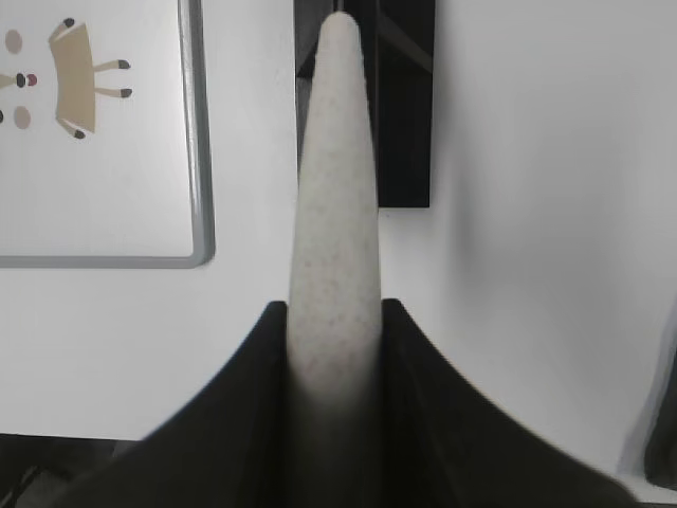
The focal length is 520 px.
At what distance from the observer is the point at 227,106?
12.05 inches

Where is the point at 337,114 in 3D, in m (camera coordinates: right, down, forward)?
(-0.001, -0.028, 0.121)

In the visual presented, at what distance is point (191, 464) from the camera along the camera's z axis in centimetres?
6.3

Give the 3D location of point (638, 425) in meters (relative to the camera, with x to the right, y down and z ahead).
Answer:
(0.183, 0.118, 0.322)

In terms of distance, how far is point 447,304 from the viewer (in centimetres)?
31.8

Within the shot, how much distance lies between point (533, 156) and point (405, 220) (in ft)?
0.265

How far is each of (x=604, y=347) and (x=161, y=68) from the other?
0.308m

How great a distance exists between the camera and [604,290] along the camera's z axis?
0.308 m

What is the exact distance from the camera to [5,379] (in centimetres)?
35.3

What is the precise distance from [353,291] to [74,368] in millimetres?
317

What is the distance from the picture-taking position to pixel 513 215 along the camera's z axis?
0.304m

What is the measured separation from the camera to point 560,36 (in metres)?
0.282

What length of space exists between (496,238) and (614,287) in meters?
0.074

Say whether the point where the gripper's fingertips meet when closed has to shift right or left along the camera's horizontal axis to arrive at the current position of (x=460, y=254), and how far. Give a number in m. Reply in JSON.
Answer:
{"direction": "right", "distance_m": 0.073}

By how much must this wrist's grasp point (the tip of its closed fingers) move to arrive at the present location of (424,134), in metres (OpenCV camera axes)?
(0.049, -0.082, 0.175)

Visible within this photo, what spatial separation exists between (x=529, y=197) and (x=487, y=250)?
0.039m

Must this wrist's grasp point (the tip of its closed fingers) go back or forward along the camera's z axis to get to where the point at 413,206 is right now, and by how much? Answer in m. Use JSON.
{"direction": "forward", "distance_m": 0.184}

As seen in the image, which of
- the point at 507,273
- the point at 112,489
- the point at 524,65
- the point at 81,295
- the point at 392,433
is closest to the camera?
the point at 112,489

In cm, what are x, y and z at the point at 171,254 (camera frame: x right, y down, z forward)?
(-10.4, 1.2, 32.0)

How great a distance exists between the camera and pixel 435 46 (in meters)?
0.289

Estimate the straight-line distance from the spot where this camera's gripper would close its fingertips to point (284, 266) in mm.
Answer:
204

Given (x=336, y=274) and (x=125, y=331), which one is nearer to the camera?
(x=336, y=274)

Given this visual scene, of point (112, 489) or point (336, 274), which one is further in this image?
point (336, 274)

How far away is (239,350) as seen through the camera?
9.4 cm

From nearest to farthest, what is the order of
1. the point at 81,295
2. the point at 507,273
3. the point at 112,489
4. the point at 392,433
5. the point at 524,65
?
the point at 112,489
the point at 392,433
the point at 524,65
the point at 507,273
the point at 81,295

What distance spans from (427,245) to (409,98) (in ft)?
0.282

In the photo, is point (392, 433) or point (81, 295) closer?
point (392, 433)
